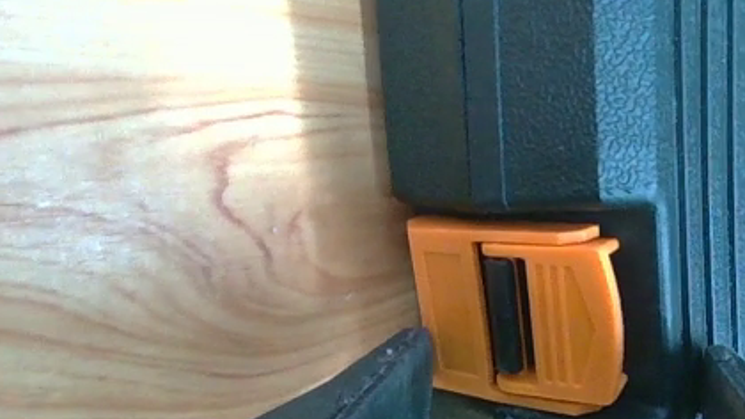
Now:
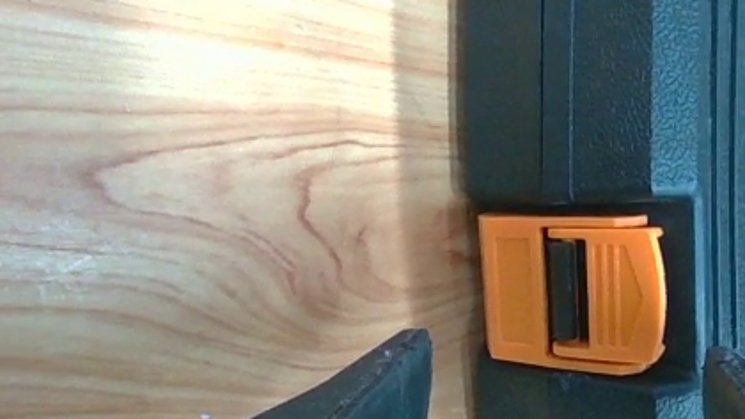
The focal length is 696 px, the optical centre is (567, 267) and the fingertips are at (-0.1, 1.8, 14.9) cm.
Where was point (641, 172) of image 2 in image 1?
[586, 178]
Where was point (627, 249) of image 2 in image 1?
[572, 271]
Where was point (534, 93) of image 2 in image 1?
[456, 77]
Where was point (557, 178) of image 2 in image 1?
[488, 182]
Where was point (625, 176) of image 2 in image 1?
[566, 182]
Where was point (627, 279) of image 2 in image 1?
[574, 306]
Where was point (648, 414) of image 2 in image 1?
out of view
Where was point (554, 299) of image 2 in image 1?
[494, 325]
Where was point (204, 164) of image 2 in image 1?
[85, 143]
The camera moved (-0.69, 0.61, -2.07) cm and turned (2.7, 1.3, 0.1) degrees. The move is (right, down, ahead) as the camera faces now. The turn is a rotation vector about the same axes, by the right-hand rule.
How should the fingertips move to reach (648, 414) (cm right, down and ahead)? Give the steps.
In image 1: out of view, so can't triangulate
Depth ≈ 15.6 cm
Right of the camera = (x - centre x) × depth / focal length = (648 - 567) × 15.6 / 696 = 1.8 cm
Down from the camera = (y - centre y) × depth / focal length = (414 - 267) × 15.6 / 696 = 3.3 cm
From the fingertips = (right, down, depth) - fingertips = (1.8, 3.3, 15.6) - (-0.1, 1.8, 14.9) = (1.9, 1.5, 0.7) cm
Is that point where the fingertips would close? maybe
